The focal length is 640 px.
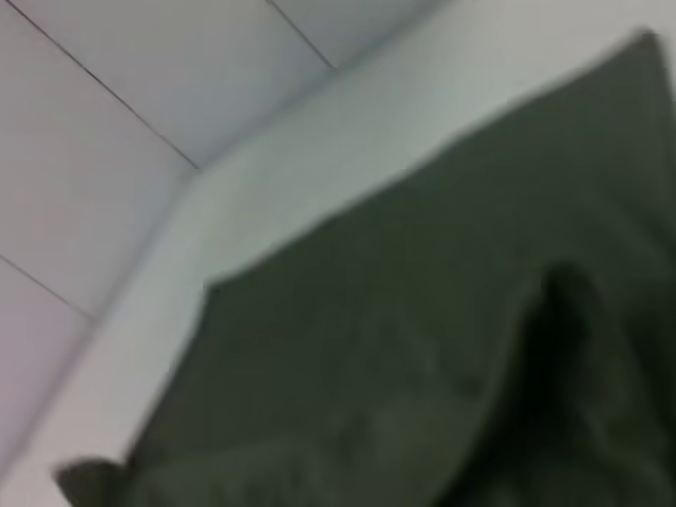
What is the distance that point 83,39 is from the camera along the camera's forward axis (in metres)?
1.101

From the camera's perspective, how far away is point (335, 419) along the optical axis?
427 mm

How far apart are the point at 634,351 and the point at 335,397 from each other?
207 mm

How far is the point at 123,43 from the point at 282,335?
0.751 meters

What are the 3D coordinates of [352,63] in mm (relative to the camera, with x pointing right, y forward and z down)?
(13, 1005, -302)

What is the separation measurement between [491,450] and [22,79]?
1023 millimetres

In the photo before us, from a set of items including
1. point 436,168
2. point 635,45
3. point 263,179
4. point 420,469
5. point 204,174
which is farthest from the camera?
point 204,174

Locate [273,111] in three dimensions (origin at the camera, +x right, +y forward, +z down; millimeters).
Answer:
(-123, 1112, -253)

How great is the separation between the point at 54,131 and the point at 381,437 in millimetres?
906

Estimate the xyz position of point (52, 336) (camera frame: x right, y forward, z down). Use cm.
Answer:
(-43.9, 97.2, 12.0)

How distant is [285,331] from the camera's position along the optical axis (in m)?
0.560

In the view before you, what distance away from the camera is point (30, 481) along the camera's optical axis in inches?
30.15

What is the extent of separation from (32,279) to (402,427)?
0.784m

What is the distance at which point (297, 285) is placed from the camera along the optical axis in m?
0.608

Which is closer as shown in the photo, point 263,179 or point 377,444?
point 377,444

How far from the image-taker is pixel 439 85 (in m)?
0.700

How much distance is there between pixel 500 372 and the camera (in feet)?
1.148

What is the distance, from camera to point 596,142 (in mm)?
434

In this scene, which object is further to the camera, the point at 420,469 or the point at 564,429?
the point at 420,469

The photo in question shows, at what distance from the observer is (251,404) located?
1.698 ft

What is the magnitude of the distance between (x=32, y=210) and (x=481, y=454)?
893 mm

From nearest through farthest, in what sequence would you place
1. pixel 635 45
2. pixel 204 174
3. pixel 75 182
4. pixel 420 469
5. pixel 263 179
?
pixel 420 469, pixel 635 45, pixel 263 179, pixel 75 182, pixel 204 174

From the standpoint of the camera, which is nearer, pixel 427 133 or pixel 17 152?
pixel 427 133
